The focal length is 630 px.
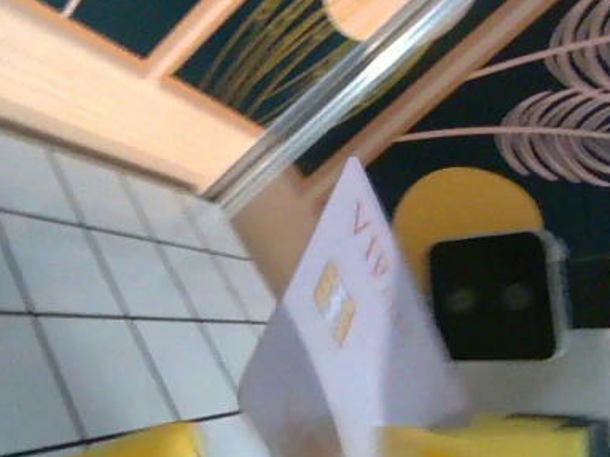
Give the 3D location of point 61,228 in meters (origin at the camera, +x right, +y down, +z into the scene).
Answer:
(-0.209, 0.000, 0.531)

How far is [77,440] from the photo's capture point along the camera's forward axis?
392mm

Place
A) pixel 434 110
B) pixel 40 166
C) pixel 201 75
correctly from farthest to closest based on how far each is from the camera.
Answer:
1. pixel 434 110
2. pixel 201 75
3. pixel 40 166

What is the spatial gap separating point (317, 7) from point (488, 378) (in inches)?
23.85

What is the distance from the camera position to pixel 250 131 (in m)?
0.845

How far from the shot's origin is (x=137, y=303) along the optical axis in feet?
1.806

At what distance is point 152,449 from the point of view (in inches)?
3.17

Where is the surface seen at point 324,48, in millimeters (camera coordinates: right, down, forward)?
(24, -226, 793)

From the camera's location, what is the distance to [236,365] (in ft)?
2.016

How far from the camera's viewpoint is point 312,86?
2.769ft

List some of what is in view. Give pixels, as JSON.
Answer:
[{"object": "white-pinkish credit card", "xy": [344, 336]}]

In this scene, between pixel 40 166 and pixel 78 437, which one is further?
pixel 40 166

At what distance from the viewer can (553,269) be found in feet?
0.653

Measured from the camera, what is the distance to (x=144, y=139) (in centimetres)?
73.1

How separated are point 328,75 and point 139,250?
37.5cm

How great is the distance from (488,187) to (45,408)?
562 mm

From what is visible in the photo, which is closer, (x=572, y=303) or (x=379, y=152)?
(x=572, y=303)

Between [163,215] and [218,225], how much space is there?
0.398ft
